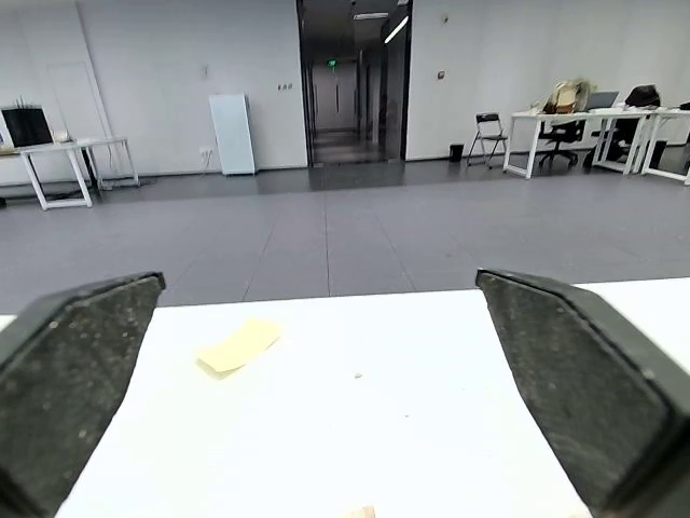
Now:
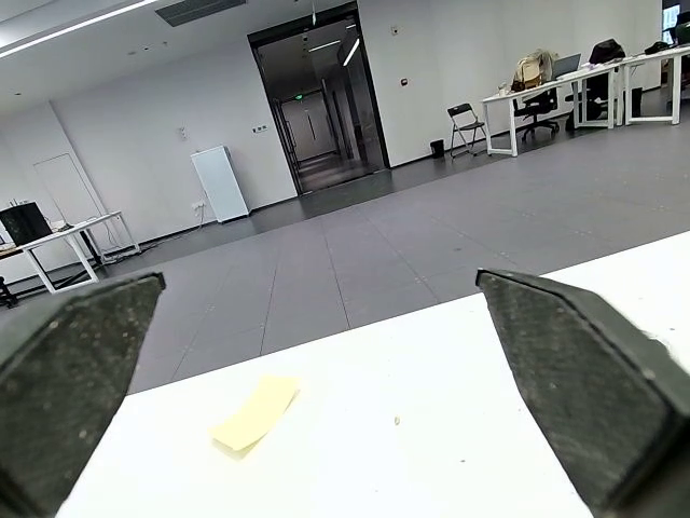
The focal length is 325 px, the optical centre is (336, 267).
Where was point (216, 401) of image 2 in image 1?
[203, 331]
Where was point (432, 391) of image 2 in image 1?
[396, 360]
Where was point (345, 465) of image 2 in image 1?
[309, 401]
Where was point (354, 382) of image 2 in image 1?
[330, 340]
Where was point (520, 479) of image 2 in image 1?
[449, 437]
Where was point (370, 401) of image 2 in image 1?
[340, 357]
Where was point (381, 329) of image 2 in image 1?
[363, 302]
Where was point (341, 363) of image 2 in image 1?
[321, 322]
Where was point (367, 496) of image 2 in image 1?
[322, 426]
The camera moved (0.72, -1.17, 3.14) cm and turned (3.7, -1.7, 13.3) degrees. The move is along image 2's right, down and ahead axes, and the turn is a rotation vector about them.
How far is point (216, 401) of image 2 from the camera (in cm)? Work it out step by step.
Match in image 1: (203, 331)
Lens distortion: small
Without the rotation = (203, 331) rotated by (-3.7, 1.7, -13.3) degrees = (233, 380)
Parallax in y = 380 - 401 = -21 px
Pixels from centre = 380 - 267 = 113 px
Depth = (focal length × move down - pixels from centre × move ahead) / parallax = (325 × (-1.17) - 113 × 3.14) / (-21) = (-380.25 - 354.82) / (-21) = -735.07 / (-21) = 35.0 cm
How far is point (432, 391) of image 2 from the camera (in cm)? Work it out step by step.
Match in image 1: (396, 360)
Lens distortion: small
Without the rotation = (396, 360) rotated by (-3.7, 1.7, -13.3) degrees = (430, 366)
Parallax in y = 366 - 391 = -25 px
Pixels from centre = 366 - 267 = 99 px
Depth = (focal length × move down - pixels from centre × move ahead) / parallax = (325 × (-1.17) - 99 × 3.14) / (-25) = (-380.25 - 310.86) / (-25) = -691.11 / (-25) = 27.6 cm
